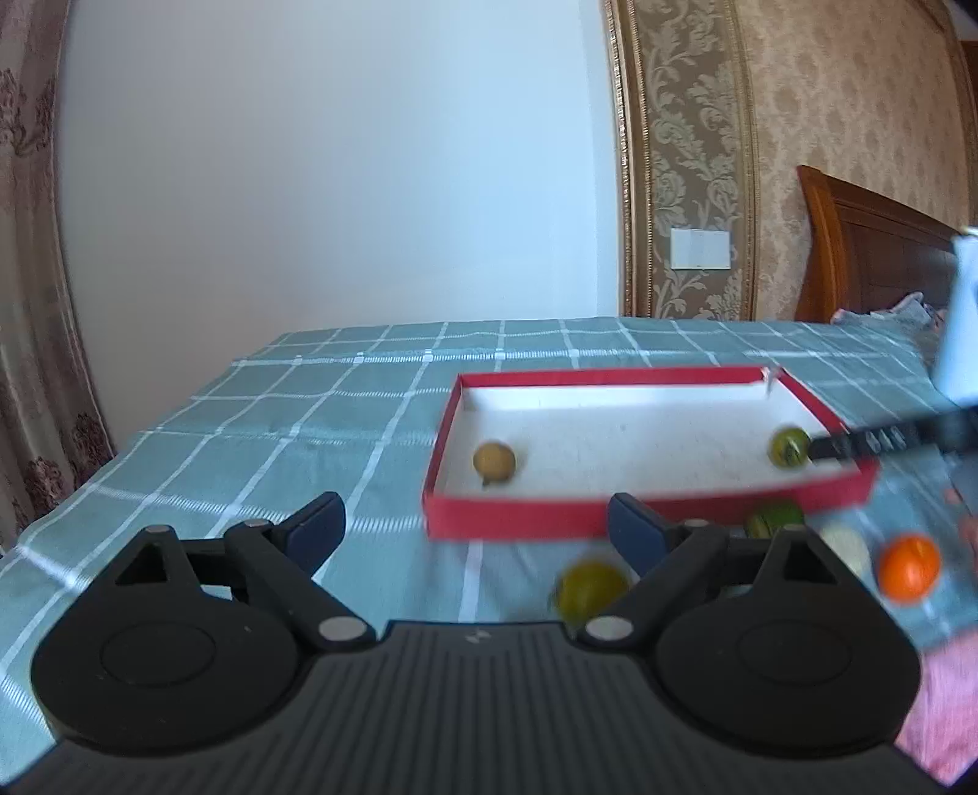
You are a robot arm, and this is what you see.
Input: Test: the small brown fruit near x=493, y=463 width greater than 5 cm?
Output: no
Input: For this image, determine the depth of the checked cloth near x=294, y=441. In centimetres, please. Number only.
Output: 38.1
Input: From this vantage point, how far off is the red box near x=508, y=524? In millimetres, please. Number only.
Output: 249
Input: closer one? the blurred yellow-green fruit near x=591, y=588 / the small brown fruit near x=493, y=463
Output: blurred yellow-green fruit
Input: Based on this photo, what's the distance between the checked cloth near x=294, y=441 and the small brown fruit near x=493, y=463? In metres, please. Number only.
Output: 0.192
